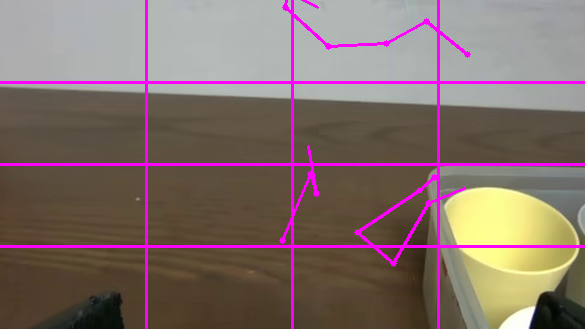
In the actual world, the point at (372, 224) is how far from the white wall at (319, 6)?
roughly 30.3 centimeters
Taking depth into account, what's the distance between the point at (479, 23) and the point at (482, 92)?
roughly 9.7 centimeters
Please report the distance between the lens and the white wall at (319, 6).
roughly 53.9 centimeters
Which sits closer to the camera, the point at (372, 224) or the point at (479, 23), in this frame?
the point at (372, 224)
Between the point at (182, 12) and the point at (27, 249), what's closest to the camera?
the point at (27, 249)
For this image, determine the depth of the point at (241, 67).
roughly 59.8 centimeters
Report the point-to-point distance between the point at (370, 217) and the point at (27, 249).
roughly 28.8 centimeters
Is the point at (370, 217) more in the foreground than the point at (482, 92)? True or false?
true
